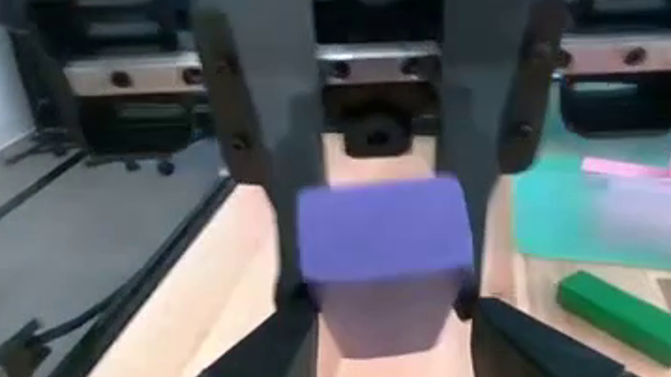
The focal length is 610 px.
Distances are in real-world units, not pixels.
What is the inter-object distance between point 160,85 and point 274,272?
0.829 feet

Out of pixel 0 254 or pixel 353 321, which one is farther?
pixel 0 254

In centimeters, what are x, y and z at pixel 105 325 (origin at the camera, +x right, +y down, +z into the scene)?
(-13.9, 8.3, 36.8)

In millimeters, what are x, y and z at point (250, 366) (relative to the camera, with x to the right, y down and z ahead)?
(-11, 22, 76)

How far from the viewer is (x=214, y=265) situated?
0.422 m

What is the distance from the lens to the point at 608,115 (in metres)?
0.180

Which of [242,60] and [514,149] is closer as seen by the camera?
[242,60]

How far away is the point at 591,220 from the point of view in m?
0.385

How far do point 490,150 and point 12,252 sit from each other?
2.285m

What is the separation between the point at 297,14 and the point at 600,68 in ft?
0.282

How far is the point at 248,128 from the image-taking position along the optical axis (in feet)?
0.490

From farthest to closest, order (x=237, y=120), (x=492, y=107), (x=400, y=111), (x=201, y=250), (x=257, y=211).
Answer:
(x=257, y=211), (x=201, y=250), (x=400, y=111), (x=237, y=120), (x=492, y=107)

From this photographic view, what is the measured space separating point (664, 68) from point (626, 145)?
1.283ft

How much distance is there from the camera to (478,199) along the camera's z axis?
11.7 cm

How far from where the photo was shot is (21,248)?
6.892 ft

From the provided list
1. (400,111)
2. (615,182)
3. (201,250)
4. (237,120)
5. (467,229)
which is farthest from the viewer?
(201,250)

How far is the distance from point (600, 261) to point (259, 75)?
1.088 ft

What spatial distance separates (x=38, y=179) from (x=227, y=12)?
279.2 centimetres

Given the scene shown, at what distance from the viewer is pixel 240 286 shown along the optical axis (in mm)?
397

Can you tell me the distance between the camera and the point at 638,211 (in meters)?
0.371

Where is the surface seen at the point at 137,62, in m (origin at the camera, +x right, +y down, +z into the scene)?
(-0.053, -0.034, 0.166)

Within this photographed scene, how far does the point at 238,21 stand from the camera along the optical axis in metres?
0.141

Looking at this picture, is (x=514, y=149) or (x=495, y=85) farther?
(x=514, y=149)
